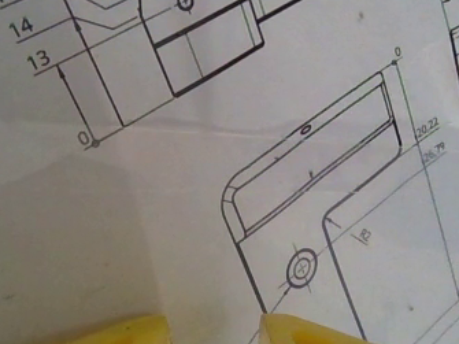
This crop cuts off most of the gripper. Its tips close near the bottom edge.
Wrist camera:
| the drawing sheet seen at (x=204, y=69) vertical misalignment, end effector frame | up 4 centimeters |
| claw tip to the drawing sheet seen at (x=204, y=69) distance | 5 centimeters |
